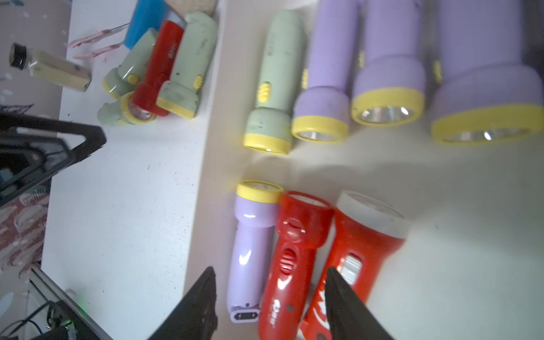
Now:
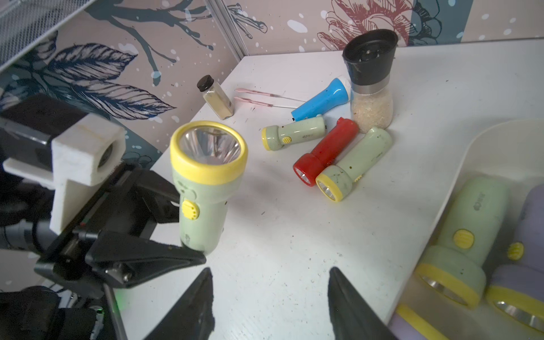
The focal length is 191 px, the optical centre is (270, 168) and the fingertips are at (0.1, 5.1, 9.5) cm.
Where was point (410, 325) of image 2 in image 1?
[240, 196]
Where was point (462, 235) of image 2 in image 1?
[262, 88]
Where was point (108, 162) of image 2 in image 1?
out of view
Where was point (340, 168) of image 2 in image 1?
[169, 81]
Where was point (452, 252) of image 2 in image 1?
[257, 111]
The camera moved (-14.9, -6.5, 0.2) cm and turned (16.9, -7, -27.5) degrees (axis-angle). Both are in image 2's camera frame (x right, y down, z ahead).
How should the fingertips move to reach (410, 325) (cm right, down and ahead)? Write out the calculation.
In image 1: (240, 196)
Lens distortion: small
Without the rotation = (240, 196) rotated by (-16.9, 7, 27.5) degrees = (237, 242)
Parallax in x = 237 - 410 = -173 px
Pixels from centre = 237 - 270 = -33 px
Depth = (focal length * move right - pixels from centre * move ahead) / parallax = (191 * (-14.9) - (-33) * 0.2) / (-173) = (-2845.9 - (-6.6)) / (-173) = -2839.3 / (-173) = 16.4 cm
Right of the camera ~ 12.1 cm
Down from the camera ~ 12.6 cm
Offset = (right, down, depth) - fingertips = (12.1, 12.6, 16.4) - (0.1, 5.1, 9.5) = (12.0, 7.5, 6.9) cm
Between the fingers? no
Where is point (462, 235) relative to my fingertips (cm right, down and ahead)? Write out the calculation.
In image 1: (262, 88)
Lens distortion: small
Without the rotation = (262, 88) rotated by (-16.9, 7, 27.5) degrees = (307, 156)
Parallax in x = 307 - 462 = -155 px
Pixels from centre = 307 - 270 = 37 px
Depth = (focal length * move right - pixels from centre * move ahead) / parallax = (191 * (-14.9) - 37 * 0.2) / (-155) = (-2845.9 - 7.4) / (-155) = -2853.3 / (-155) = 18.4 cm
Right of the camera ~ 18.6 cm
Down from the camera ~ 6.1 cm
Offset = (right, down, depth) - fingertips = (18.6, 6.1, 18.4) - (0.1, 5.1, 9.5) = (18.5, 1.0, 8.9) cm
Between the fingers? no
